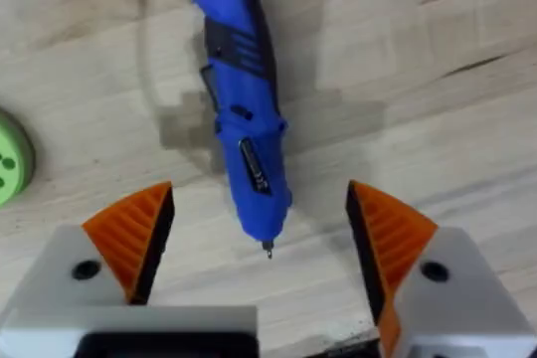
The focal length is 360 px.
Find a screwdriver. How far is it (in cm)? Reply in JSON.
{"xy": [247, 130], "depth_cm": 26.8}
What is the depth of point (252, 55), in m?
0.253
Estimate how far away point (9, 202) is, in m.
0.318
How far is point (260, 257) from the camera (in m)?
0.360
